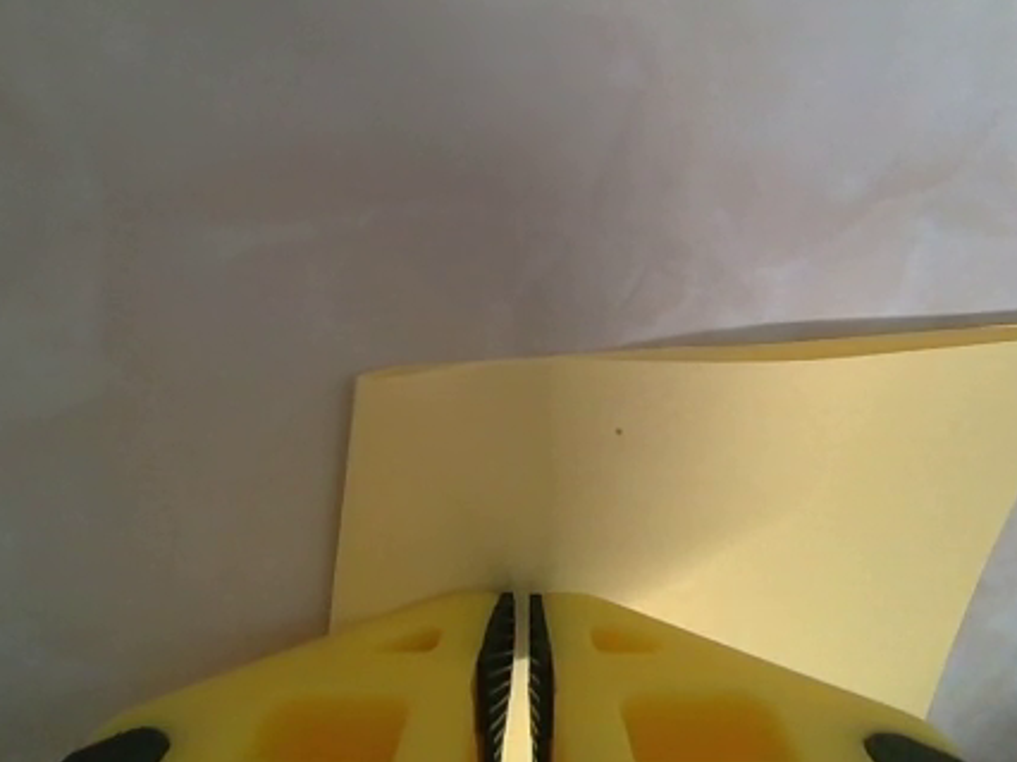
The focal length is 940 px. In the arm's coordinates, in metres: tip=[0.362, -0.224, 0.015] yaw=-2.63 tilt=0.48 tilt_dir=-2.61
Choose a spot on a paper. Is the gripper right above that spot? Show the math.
Paper: pixel (791, 500)
Where the gripper would land: (515, 635)
Error right in the picture ≈ 0.033 m
Error up in the picture ≈ 0.006 m
Picture right, in the arm's axes = (cos(yaw), sin(yaw)) = (cos(-2.63), sin(-2.63)) = (-0.872, -0.490)
Picture up, in the arm's axes = (-sin(yaw), cos(yaw)) = (0.490, -0.872)
Move = error right · picture right + error up · picture up = 0.033 · (-0.872, -0.490) + 0.006 · (0.490, -0.872) = (-0.026, -0.021) m
New position = tip + move = (0.362, -0.224) + (-0.026, -0.021) = (0.336, -0.245) m
Distance to move = √((-0.026)² + (-0.021)²) = 0.033 m
Lined up (within 0.02 m)? 0.033 ≥ 0.02, so no
